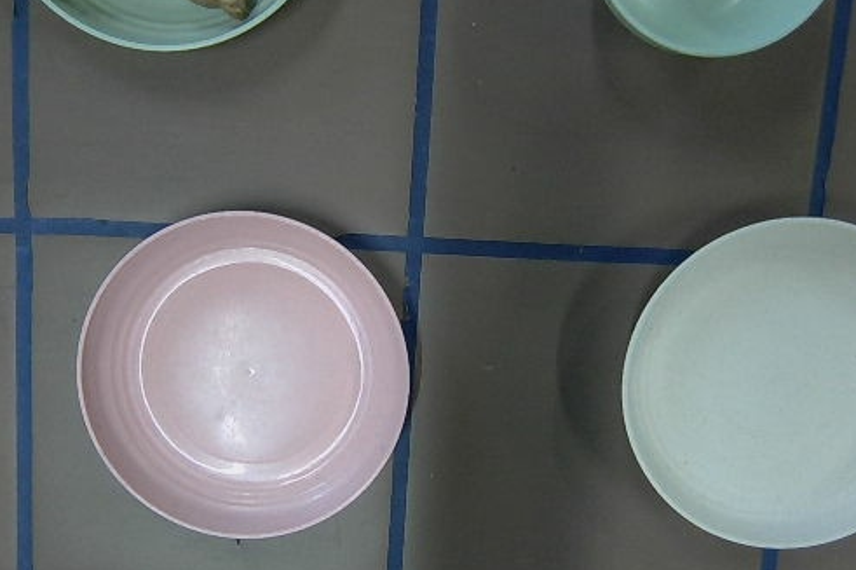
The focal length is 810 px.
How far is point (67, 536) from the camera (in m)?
0.531
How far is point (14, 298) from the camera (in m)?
0.510
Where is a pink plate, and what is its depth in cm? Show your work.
Pixel: (241, 373)
Endpoints: (77, 375), (408, 375)
Size in pixels = 408 − 77 = 331 px
Real size ≈ 20.3 cm
Depth = focal length × real size / size in pixels = 810 × 20.3 / 331 = 49.7 cm
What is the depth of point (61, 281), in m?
0.508
